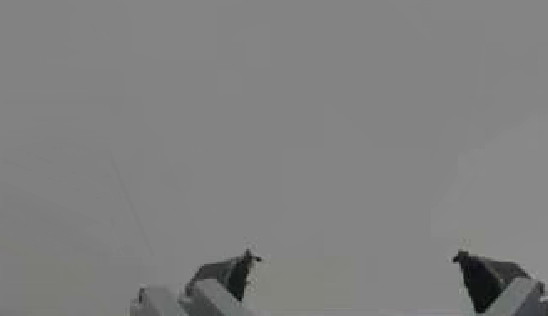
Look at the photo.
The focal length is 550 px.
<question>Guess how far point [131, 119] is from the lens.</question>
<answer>Its depth is about 62.2 cm.</answer>
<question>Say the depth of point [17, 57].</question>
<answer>Roughly 62.3 cm.</answer>
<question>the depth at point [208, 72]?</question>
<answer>It's 60.8 cm away.</answer>
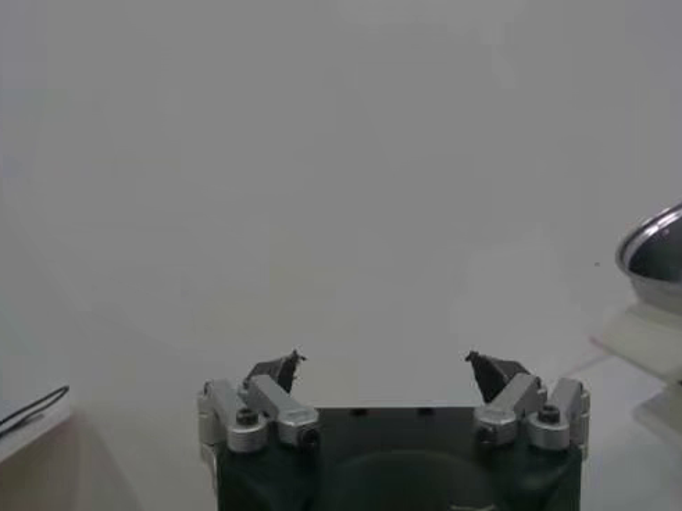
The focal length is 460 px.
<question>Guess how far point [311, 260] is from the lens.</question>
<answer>Its depth is about 61.7 cm.</answer>
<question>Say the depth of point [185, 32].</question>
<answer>Roughly 59.2 cm.</answer>
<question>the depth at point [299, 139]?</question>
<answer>It's 60.0 cm away.</answer>
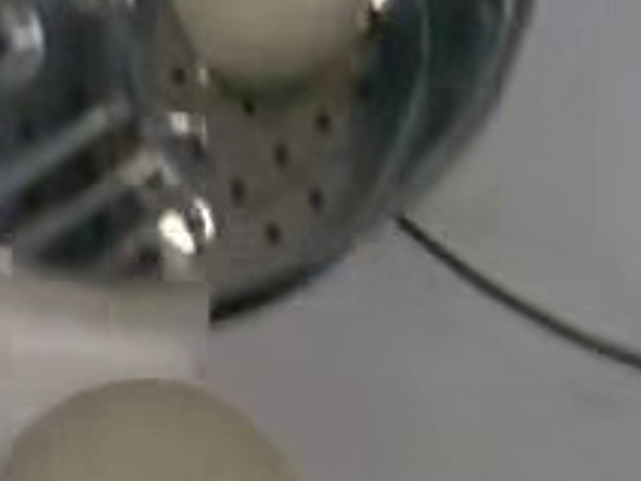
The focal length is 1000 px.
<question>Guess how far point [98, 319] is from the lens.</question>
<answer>Its depth is about 31.7 cm.</answer>
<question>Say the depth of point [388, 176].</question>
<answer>Roughly 39.1 cm.</answer>
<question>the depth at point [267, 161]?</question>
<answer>It's 41.5 cm away.</answer>
